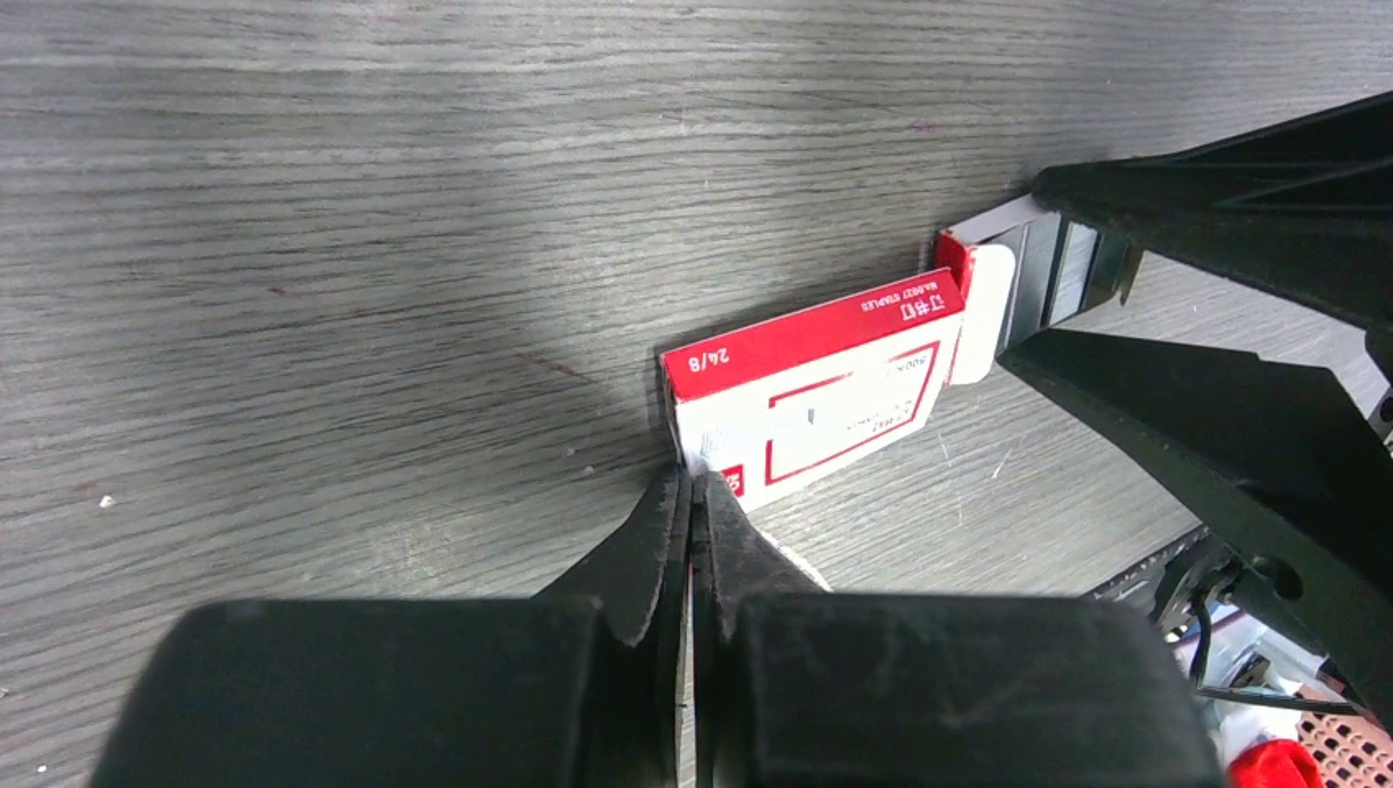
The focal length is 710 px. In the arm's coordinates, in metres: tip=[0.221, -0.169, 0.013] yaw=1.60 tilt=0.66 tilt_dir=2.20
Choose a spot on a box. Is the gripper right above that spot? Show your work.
Box: pixel (810, 386)
Where the gripper would land: (677, 476)
Gap right in the image ≈ 0.025 m
Gap up in the image ≈ 0.020 m
Image right, in the arm's axes = (cos(yaw), sin(yaw)) = (cos(1.60), sin(1.60)) = (-0.029, 1.000)
Image up, in the arm's axes = (-sin(yaw), cos(yaw)) = (-1.000, -0.029)
Move = gap right × image right + gap up × image up = 0.025 × (-0.029, 1.000) + 0.020 × (-1.000, -0.029) = (-0.021, 0.024) m
Target = tip + move = (0.221, -0.169) + (-0.021, 0.024) = (0.200, -0.145) m
Length of the move = √((-0.021)² + 0.024²) = 0.032 m
Lined up (within 0.02 m)? 0.032 ≥ 0.02, so no
